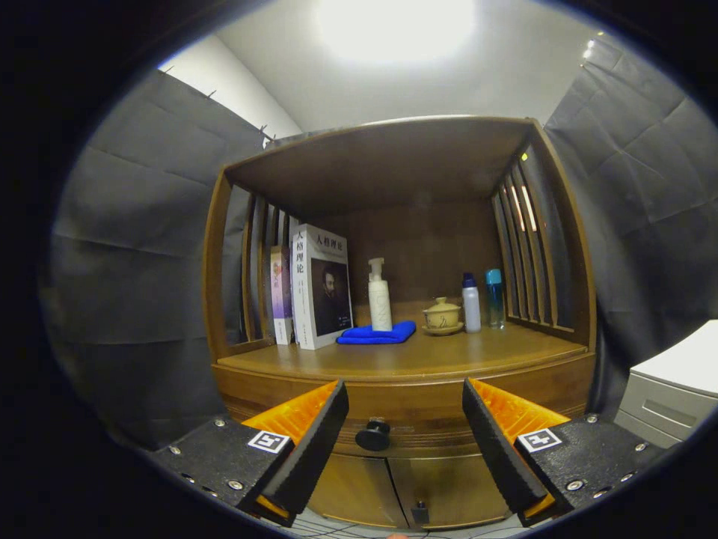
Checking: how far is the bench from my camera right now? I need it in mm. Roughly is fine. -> No bench visible.
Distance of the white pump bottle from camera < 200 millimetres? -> No.
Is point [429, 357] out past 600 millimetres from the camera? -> No.
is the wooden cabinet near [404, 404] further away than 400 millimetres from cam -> No.
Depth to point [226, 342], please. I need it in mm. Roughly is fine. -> About 362 millimetres.
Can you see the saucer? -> Yes.
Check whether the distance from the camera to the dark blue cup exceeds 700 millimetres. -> No dark blue cup in this image.
